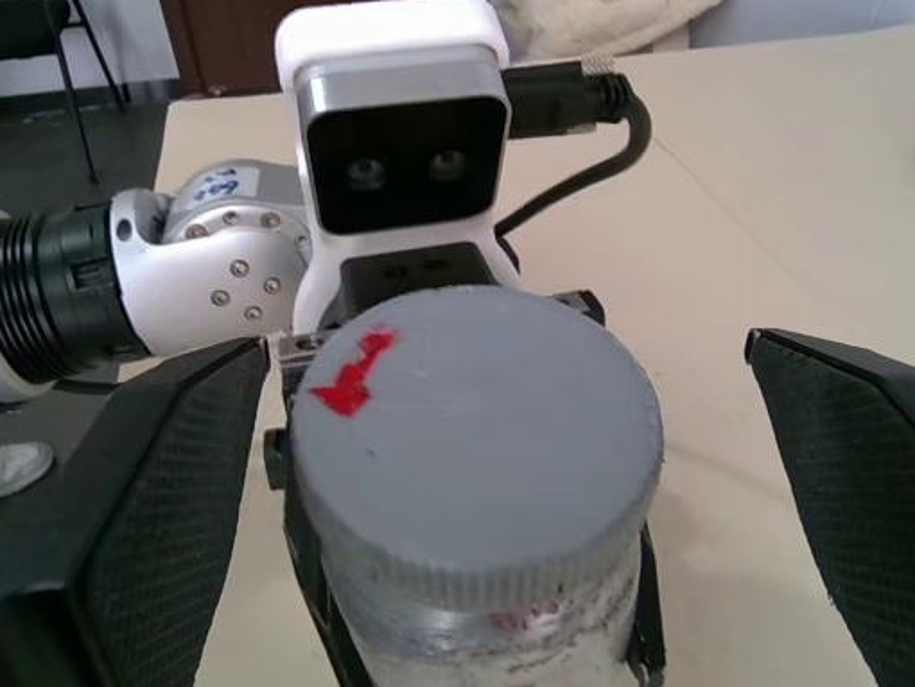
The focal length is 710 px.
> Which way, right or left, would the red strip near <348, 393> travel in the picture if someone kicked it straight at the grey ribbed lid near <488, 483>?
right
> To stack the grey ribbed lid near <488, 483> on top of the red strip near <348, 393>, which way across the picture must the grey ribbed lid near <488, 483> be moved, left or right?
left
